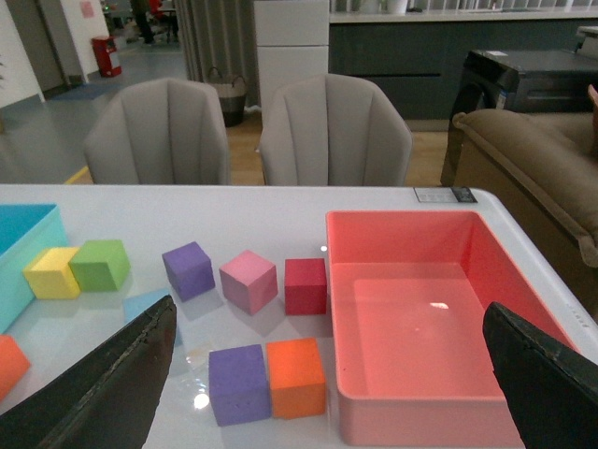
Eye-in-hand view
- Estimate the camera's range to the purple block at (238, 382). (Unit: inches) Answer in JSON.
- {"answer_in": 15.6}
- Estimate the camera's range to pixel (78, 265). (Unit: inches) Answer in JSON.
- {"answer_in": 22.6}
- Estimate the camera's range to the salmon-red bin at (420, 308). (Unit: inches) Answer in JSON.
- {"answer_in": 22.3}
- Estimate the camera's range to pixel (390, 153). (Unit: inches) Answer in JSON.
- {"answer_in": 41.8}
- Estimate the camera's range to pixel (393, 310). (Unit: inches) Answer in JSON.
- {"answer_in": 22.1}
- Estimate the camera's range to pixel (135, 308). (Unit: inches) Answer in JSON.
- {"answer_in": 19.3}
